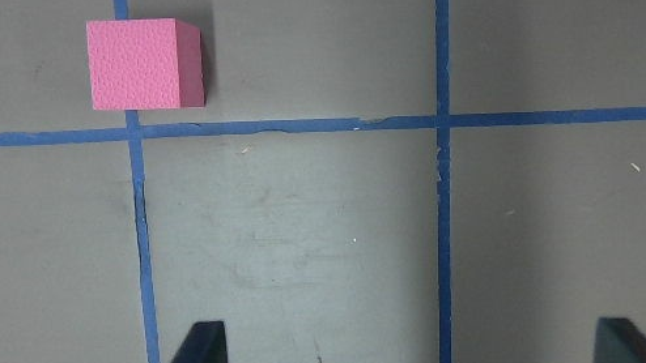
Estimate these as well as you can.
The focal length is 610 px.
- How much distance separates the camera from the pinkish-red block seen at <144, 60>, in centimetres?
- 40.9 cm.
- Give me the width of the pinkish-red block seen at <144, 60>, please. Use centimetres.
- 7.5 cm.
